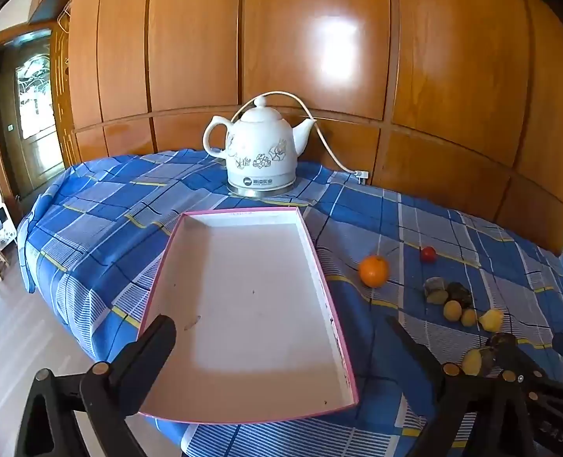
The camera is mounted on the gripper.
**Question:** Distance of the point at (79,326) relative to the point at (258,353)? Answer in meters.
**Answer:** 0.248 meters.

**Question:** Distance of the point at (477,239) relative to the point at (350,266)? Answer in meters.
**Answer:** 0.346 meters.

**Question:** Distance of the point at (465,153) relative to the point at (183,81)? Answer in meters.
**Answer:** 0.809 meters.

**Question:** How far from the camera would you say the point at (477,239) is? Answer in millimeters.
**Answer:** 394 millimeters.

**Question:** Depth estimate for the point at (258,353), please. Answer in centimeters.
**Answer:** 20.2 centimeters.

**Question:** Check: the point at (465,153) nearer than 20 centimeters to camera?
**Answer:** No.

